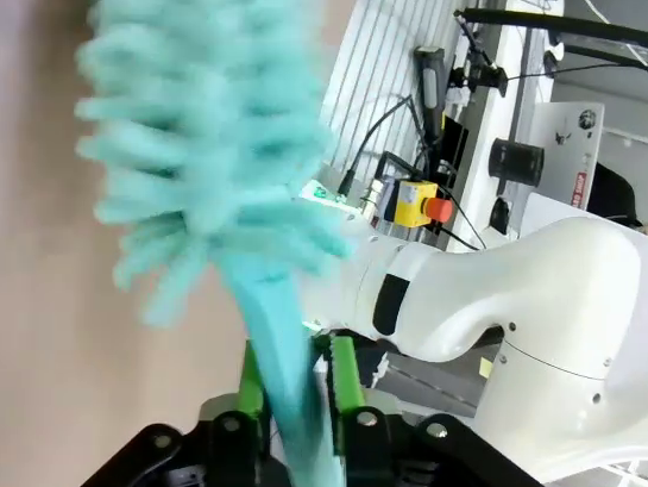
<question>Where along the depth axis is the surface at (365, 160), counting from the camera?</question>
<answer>24.9 in.</answer>
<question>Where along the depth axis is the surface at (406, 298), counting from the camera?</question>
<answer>15.1 in.</answer>
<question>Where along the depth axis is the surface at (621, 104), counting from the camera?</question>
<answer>81.5 in.</answer>
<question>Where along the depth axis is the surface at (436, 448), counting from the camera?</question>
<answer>3.7 in.</answer>
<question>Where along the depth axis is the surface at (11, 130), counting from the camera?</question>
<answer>5.8 in.</answer>
